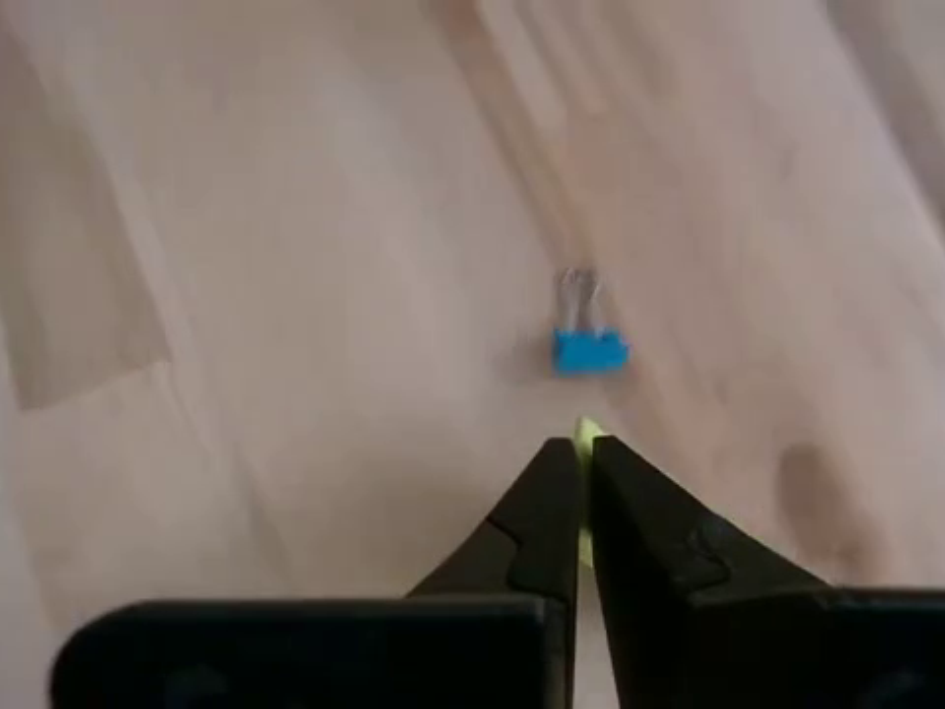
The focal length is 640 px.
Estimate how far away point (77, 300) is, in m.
0.13
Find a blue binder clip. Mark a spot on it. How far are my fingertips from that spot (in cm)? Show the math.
Where the fingertips would meet: pixel (584, 464), depth ≈ 10.9 cm
Blue binder clip: pixel (593, 351), depth ≈ 13.9 cm
Forward = object depth − fingertip depth = 13.9 − 10.9 = 3.0 cm
Right of the fingertips ≈ 0.5 cm
Down from the fingertips ≈ -1.9 cm
Total distance = √(forward² + right² + down²) = √(3.0² + 0.5² + (-1.9)²) = 3.6 cm
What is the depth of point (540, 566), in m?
0.06
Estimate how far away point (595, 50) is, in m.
0.16
